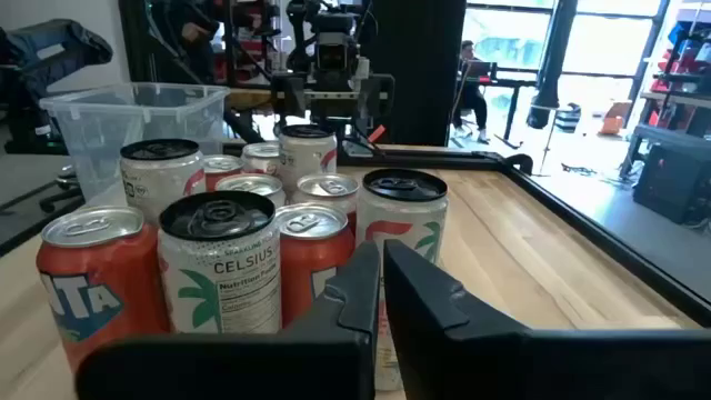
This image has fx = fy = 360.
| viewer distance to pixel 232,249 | 16.2 centimeters |
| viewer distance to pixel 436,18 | 128.3 centimeters |
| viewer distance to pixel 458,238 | 50.5 centimeters |
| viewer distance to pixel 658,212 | 274.7 centimeters |
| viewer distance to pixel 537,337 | 3.7 centimeters |
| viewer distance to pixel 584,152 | 356.7 centimeters |
